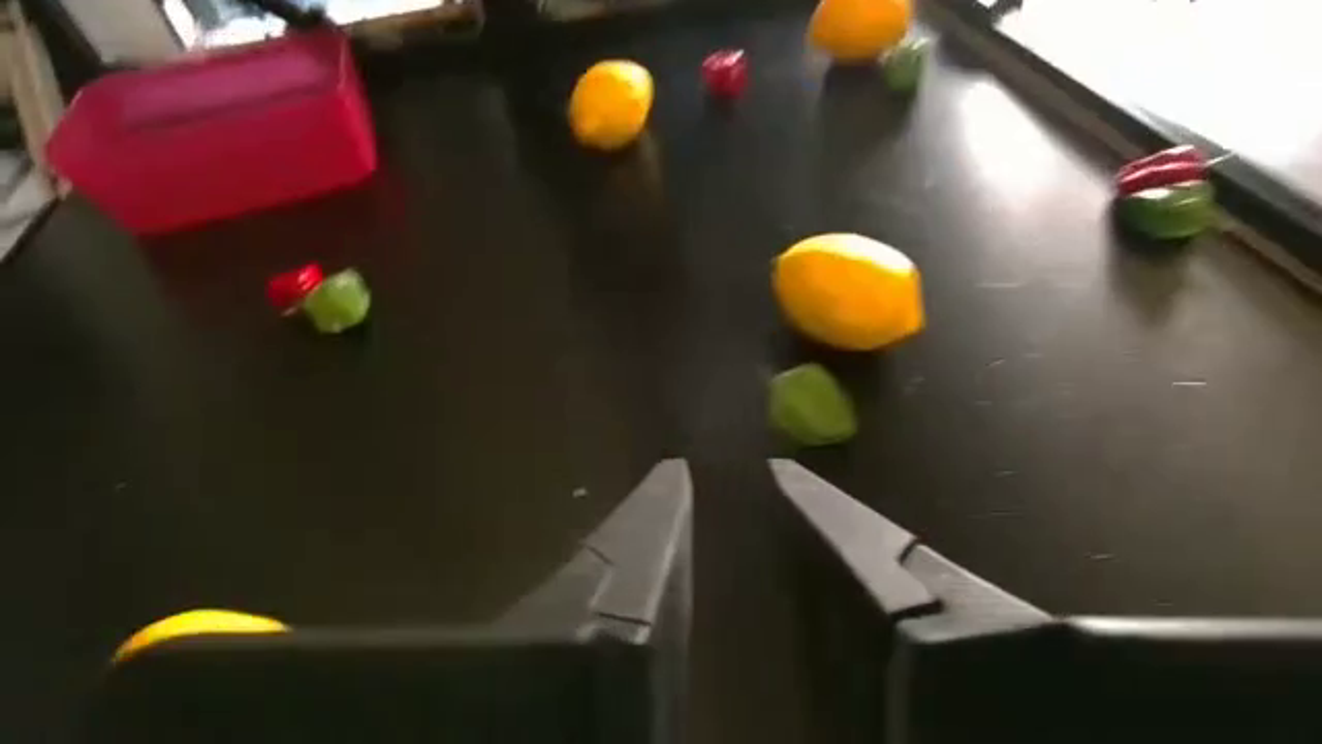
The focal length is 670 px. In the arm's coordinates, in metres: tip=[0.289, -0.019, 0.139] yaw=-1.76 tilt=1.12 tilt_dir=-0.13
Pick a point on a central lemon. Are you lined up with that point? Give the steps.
Central lemon: pixel (847, 288)
Where the gripper would land if lowered straight down: (754, 739)
Error right in the picture ~ 0.054 m
Error up in the picture ~ 0.170 m
Picture right, in the arm's axes = (cos(yaw), sin(yaw)) = (cos(-1.76), sin(-1.76)) = (-0.188, -0.982)
Picture up, in the arm's axes = (-sin(yaw), cos(yaw)) = (0.982, -0.188)
Move = error right * picture right + error up * picture up = 0.054 * (-0.188, -0.982) + 0.170 * (0.982, -0.188) = (0.157, -0.085) m
New position = tip + move = (0.289, -0.019) + (0.157, -0.085) = (0.446, -0.104) m
Distance to move = sqrt(0.157**2 + (-0.085)**2) = 0.179 m
Lined up (within 0.02 m)? 0.179 >= 0.02, so no
